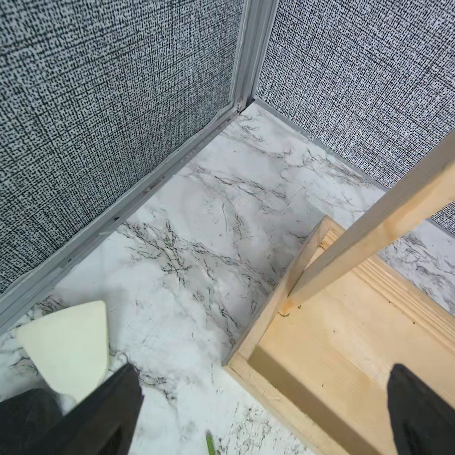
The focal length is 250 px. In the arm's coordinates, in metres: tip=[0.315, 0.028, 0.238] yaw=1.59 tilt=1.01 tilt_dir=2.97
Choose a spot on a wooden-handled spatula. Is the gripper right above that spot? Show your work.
Wooden-handled spatula: pixel (68, 342)
Going straight down, the gripper lands at: (201, 381)
Offset right in the image ≈ -0.133 m
Offset up in the image ≈ 0.031 m
Image right, in the arm's axes = (cos(yaw), sin(yaw)) = (cos(1.59), sin(1.59)) = (-0.019, 1.000)
Image up, in the arm's axes = (-sin(yaw), cos(yaw)) = (-1.000, -0.019)
Move = offset right · image right + offset up · image up = -0.133 · (-0.019, 1.000) + 0.031 · (-1.000, -0.019) = (-0.028, -0.134) m
New position = tip + move = (0.315, 0.028) + (-0.028, -0.134) = (0.287, -0.106) m
Length of the move = √((-0.028)² + (-0.134)²) = 0.137 m
Lined up (within 0.02 m)? 0.137 ≥ 0.02, so no
